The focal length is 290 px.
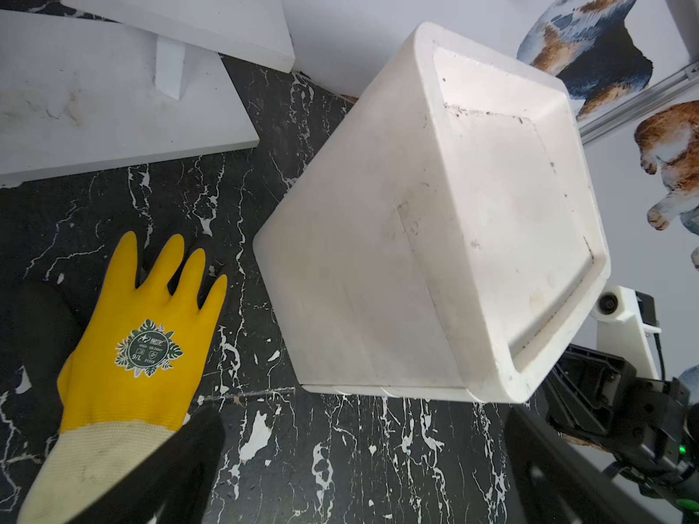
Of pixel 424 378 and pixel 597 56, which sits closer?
pixel 424 378

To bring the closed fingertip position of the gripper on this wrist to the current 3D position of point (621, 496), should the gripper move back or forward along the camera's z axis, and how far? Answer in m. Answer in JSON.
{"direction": "back", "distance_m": 0.037}

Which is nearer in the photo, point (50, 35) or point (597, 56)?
point (50, 35)

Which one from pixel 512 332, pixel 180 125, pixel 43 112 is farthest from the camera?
pixel 180 125

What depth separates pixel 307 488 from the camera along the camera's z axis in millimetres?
312

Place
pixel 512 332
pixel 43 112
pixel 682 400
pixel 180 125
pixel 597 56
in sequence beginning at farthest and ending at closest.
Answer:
1. pixel 597 56
2. pixel 180 125
3. pixel 43 112
4. pixel 682 400
5. pixel 512 332

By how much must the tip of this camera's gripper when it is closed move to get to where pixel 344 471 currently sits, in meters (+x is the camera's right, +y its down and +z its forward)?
(-0.010, 0.174, 0.241)

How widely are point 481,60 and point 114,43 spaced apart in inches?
14.66

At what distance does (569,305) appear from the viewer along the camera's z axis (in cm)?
22.4

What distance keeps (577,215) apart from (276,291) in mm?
330

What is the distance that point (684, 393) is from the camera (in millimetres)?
215

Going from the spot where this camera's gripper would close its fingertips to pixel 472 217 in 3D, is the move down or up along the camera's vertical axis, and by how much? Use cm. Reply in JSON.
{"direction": "up", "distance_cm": 6.9}

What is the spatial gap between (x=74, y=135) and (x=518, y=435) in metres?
0.391

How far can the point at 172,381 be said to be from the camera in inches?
10.30

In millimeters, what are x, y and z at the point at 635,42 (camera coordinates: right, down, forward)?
(481, -346, 458)

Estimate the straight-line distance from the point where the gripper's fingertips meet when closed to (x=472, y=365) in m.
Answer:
0.080

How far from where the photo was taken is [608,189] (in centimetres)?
60.2

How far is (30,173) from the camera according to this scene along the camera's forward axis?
25.9 cm

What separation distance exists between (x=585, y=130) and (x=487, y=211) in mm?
655

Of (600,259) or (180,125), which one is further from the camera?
(180,125)

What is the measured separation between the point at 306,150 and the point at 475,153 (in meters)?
0.285

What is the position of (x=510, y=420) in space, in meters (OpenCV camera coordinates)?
(0.056, 0.051, 0.098)

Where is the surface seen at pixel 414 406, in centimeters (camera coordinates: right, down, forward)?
(9.3, 19.1, 41.3)

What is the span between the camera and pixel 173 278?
0.948 ft

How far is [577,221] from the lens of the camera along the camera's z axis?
0.969 ft

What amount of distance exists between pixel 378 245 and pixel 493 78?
5.48 inches

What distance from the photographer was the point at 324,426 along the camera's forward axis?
340 millimetres
